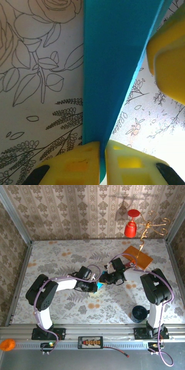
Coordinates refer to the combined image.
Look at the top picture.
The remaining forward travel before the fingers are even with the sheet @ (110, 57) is 1.1 cm.
